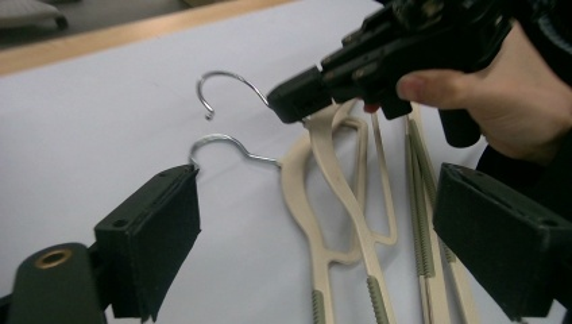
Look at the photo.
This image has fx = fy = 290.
**Which of point <116, 188> and point <328, 73> is at the front, depth-wise?**
point <328, 73>

**Distance, point <499, 61> to point <328, 73>, in inches?**
3.8

**Which one is more in the foreground, point <146, 270> or point <88, 174>?**
point <146, 270>

**How far does the camera sit from point <298, 182>, in inches?**
9.8

**Estimate the distance between the camera and point <305, 170>. Report lengths in inches.**
10.3

